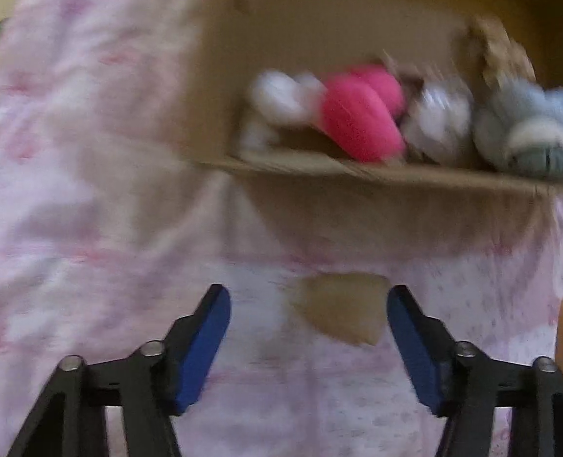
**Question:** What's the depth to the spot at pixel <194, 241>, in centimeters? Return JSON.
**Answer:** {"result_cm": 15.0}

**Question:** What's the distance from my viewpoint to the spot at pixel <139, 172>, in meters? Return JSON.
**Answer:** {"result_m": 0.150}

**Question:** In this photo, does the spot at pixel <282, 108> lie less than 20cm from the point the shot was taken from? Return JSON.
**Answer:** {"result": true}

